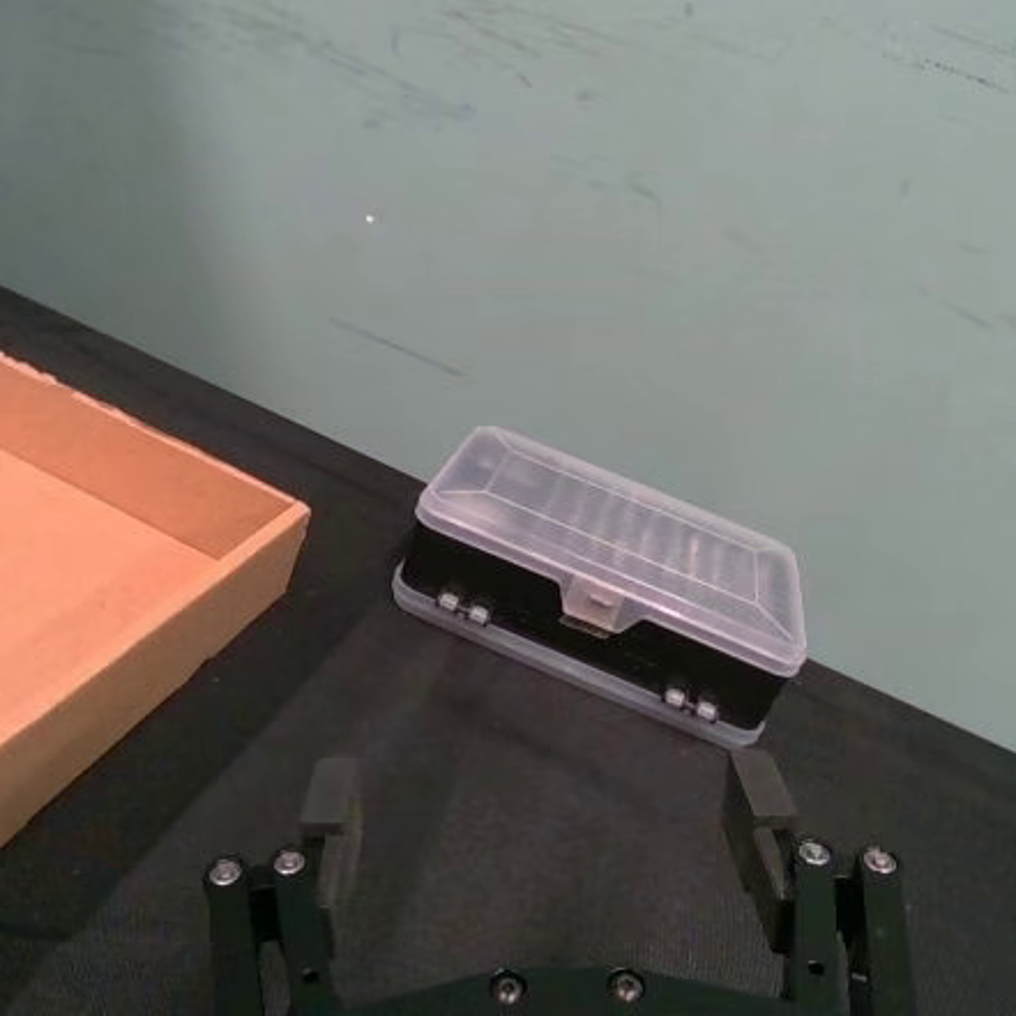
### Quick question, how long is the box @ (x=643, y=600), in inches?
~6.0in

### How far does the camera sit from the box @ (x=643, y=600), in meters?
~0.336m

